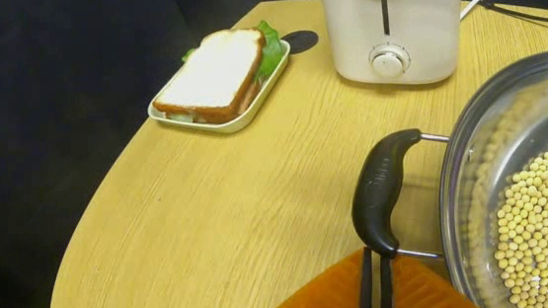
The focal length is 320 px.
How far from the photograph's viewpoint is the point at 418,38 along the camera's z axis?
0.21 m

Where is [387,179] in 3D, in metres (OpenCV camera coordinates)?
(0.055, 0.015, 0.146)

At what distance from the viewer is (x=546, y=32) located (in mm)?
249

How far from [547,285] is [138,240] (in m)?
0.31

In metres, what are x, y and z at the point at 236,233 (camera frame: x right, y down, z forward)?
(-0.031, 0.067, 0.232)

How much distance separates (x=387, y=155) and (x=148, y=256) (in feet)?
0.71

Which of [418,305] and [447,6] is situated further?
[447,6]

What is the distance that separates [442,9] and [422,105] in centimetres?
9.8

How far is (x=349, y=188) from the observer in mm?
222

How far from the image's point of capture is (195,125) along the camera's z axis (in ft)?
1.00

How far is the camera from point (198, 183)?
0.28m

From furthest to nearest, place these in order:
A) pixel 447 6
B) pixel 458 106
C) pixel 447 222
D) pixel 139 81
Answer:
pixel 139 81
pixel 458 106
pixel 447 6
pixel 447 222

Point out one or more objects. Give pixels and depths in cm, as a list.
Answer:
- wooden table [199,223]: 24.8 cm

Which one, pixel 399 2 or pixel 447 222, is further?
pixel 399 2

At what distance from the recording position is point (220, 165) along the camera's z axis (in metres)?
0.28

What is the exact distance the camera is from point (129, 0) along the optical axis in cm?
52.6

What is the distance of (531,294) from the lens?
0.12m

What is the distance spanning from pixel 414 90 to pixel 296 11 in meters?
0.26
